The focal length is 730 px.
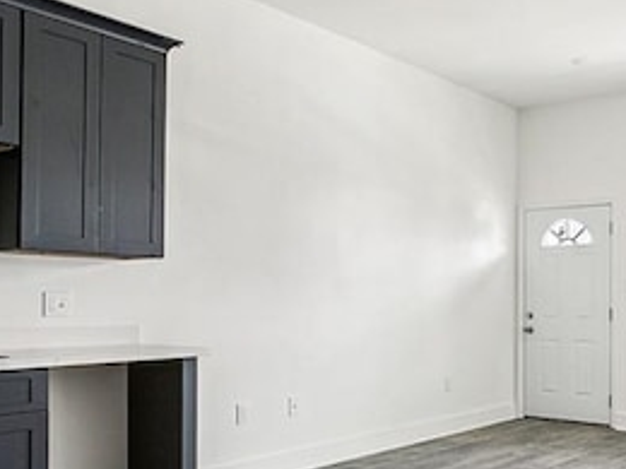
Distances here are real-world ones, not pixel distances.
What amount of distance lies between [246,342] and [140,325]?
2.39 feet

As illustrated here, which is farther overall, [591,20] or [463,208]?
[463,208]

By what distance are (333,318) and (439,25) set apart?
2.20m

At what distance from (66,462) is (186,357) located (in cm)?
88

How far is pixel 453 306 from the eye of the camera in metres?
6.43

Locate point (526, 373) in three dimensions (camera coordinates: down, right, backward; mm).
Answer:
(1392, 2128, -6997)

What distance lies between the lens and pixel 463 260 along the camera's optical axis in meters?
6.55

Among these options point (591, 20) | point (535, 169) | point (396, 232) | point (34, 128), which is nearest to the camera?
point (34, 128)

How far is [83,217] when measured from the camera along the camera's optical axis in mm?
3887

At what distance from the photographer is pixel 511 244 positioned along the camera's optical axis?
23.4ft

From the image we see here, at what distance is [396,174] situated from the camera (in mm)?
5991

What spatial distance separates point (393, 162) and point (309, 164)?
0.95 metres

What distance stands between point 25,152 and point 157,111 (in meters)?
0.73

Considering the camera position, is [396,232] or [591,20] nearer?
[591,20]

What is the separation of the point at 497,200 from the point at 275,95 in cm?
279

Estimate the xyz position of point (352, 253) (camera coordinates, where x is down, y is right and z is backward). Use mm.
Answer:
(152, 324, -5575)

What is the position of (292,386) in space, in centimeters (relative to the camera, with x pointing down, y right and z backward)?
(104, -12, -506)

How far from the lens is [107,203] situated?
3982 mm

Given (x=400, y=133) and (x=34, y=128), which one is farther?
(x=400, y=133)

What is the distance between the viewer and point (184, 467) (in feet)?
12.5

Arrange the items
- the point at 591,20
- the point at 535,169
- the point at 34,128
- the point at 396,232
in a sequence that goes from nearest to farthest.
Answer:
the point at 34,128
the point at 591,20
the point at 396,232
the point at 535,169

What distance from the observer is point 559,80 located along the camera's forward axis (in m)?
6.24

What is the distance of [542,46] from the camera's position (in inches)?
214
